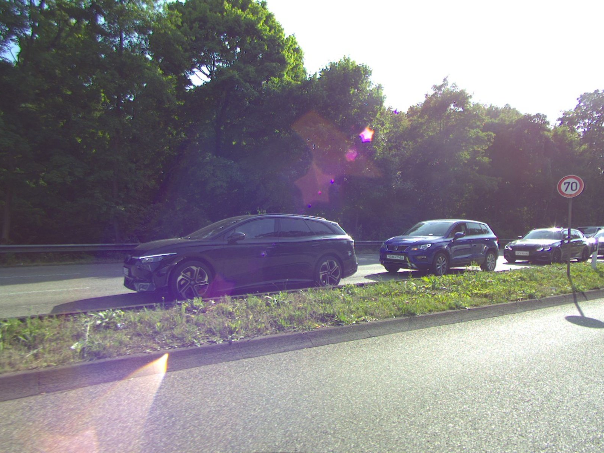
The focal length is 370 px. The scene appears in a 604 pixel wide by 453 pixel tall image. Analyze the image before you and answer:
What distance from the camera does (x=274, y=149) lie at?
22.9 m

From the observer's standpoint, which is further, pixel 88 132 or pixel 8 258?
pixel 88 132

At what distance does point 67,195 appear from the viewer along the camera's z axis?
30.0 meters

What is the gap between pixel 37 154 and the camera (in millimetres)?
17809

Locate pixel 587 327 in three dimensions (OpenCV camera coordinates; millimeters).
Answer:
(4451, 1525, 6022)

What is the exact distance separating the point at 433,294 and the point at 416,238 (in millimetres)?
3175

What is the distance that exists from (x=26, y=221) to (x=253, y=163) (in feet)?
56.6

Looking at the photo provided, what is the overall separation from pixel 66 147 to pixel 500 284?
1940 centimetres

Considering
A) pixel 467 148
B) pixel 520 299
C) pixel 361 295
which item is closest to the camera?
pixel 361 295

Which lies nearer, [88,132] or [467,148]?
[88,132]

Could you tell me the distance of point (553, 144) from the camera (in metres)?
42.7

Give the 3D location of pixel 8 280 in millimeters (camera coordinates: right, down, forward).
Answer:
(-7048, 1240, 8580)

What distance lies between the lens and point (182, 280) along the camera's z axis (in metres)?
6.09

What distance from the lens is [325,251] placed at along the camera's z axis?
8.29 m

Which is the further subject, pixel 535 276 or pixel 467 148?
pixel 467 148

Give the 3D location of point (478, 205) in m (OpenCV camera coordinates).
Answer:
(20.40, -2.27, 44.15)

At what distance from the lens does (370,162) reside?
2502 centimetres

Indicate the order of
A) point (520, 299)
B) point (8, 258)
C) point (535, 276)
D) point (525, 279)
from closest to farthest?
point (520, 299)
point (525, 279)
point (535, 276)
point (8, 258)

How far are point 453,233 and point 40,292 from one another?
10.1 metres

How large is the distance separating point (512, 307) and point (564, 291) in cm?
254

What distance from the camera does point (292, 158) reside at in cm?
2215

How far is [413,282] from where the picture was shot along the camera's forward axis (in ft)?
25.7

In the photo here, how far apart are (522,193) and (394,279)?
41.6 metres
